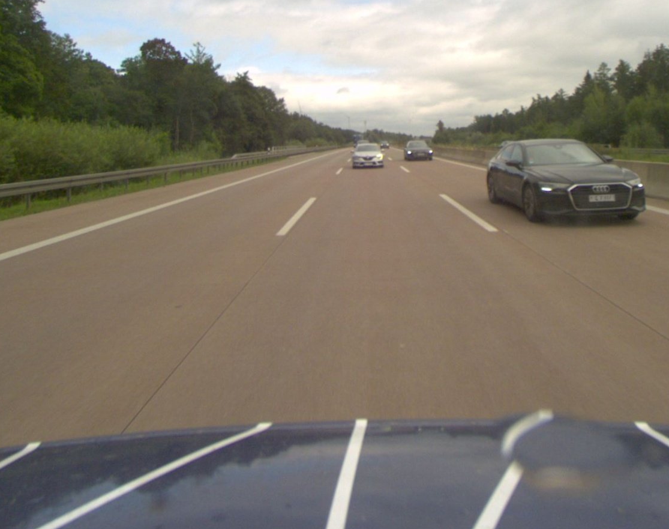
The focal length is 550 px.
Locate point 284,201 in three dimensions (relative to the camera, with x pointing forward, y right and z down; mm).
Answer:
(15571, -1381, -1847)

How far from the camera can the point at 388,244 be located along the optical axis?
28.6 feet

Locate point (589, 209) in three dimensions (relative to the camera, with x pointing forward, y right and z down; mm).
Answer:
(11532, 5524, -1200)

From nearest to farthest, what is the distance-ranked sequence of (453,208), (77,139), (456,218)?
(456,218) → (453,208) → (77,139)

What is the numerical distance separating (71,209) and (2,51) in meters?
32.3

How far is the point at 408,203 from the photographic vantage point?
1388cm

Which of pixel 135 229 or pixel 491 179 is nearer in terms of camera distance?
pixel 135 229

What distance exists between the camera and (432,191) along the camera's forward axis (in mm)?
16501

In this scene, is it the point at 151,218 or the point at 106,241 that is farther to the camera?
the point at 151,218

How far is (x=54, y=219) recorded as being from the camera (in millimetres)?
13743

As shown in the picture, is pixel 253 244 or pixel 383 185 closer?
pixel 253 244

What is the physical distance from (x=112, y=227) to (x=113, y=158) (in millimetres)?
16540

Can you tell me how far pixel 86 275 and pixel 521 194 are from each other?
944cm

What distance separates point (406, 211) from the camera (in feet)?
41.0

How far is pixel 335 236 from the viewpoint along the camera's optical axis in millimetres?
9695

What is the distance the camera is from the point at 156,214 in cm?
1382

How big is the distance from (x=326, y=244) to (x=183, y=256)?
86.9 inches

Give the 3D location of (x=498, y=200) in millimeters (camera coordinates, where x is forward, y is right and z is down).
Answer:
(13693, 4221, -1654)

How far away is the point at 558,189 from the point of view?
41.4 ft

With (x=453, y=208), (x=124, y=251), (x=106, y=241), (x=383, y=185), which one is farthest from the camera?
(x=383, y=185)

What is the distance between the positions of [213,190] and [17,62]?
32630 millimetres

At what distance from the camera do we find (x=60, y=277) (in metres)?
7.60

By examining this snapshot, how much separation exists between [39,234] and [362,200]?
759 cm
